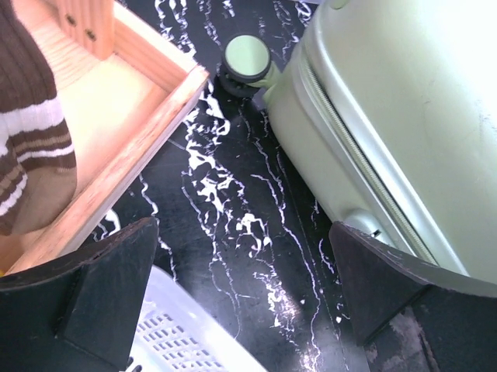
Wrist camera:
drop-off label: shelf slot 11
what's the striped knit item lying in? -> a wooden tray or box
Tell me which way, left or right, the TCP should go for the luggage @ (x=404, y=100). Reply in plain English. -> In the photo, the luggage @ (x=404, y=100) is found to the right of the gripper.
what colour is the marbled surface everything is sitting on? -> black with white veins
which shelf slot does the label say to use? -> The label says shelf slot 11.
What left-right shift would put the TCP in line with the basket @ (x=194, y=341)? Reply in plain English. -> To be in line with the basket @ (x=194, y=341), the fingertips should slide 3.0 cm to the left.
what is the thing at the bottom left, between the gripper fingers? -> It's a white plastic basket or bin with rows of small holes.
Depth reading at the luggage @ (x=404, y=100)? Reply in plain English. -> The luggage @ (x=404, y=100) lies at roughly 21.0 cm from the camera.
